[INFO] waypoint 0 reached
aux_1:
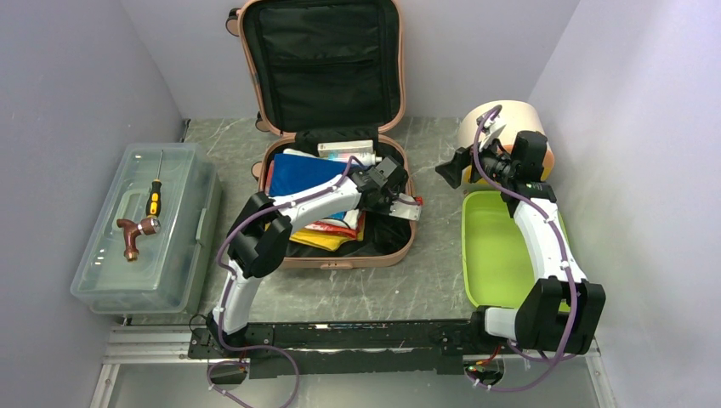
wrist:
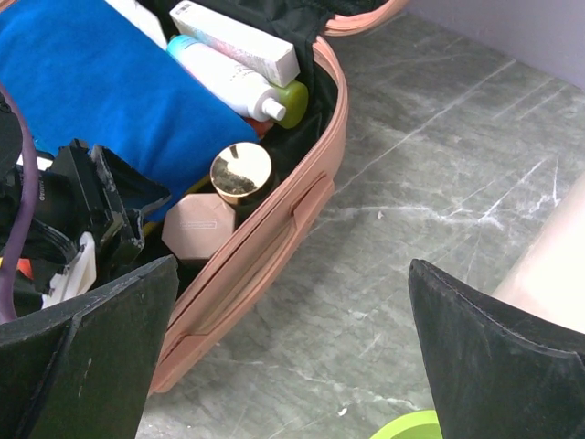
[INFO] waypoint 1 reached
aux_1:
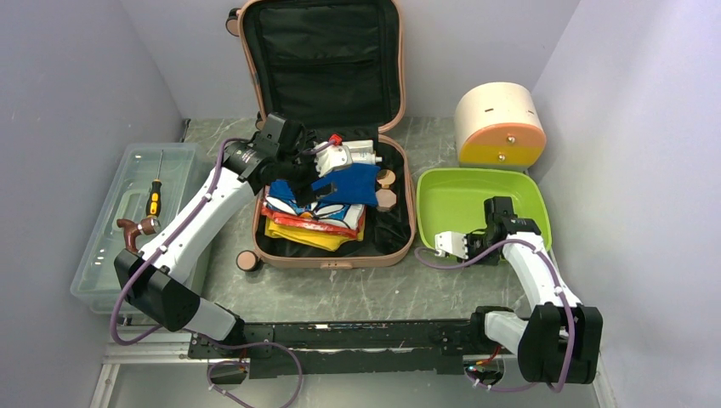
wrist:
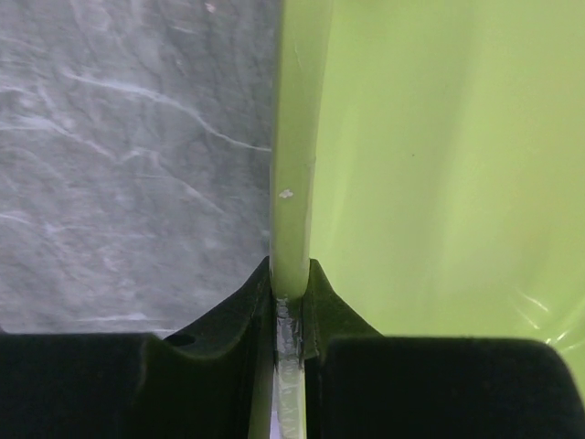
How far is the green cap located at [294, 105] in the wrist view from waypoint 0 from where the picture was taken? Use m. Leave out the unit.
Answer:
0.405
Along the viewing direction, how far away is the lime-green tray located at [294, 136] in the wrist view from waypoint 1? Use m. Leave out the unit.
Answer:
0.092
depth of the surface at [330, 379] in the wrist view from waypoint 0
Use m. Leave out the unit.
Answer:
0.352
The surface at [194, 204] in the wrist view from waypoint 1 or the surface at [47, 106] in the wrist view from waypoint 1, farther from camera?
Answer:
surface at [194, 204] in the wrist view from waypoint 1
